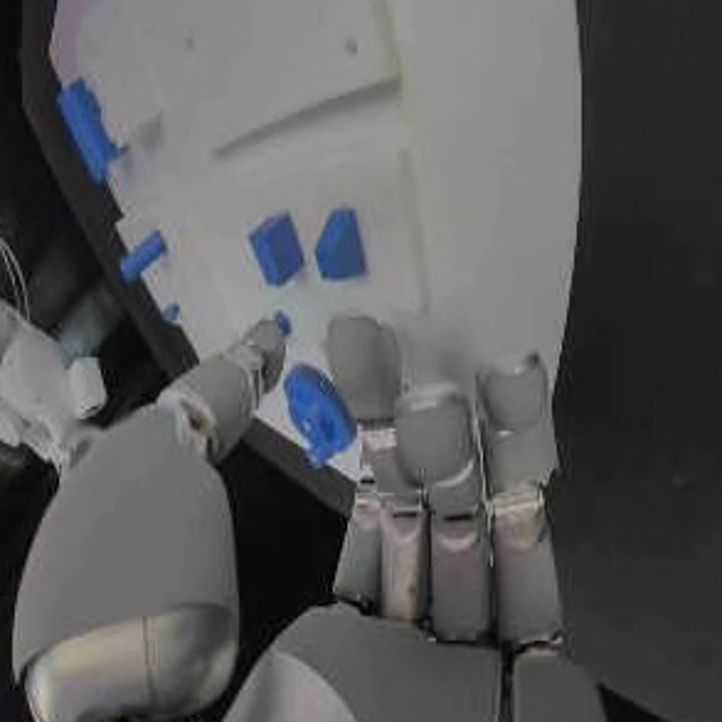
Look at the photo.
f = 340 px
(1) Could you figure out which of point (585, 198) and point (154, 368) is farther away? Answer in a sentence.
Solution: I'd go with point (154, 368).
(2) Estimate the camera's range to point (595, 205). Report lengths in centimetres. Round it. Answer in a sentence.
Solution: Point (595, 205) sits about 8 cm away.
(3) Which of point (336, 309) and point (331, 190) is the camera farther from? Answer in a sentence.
Solution: Point (336, 309) lies farther out.
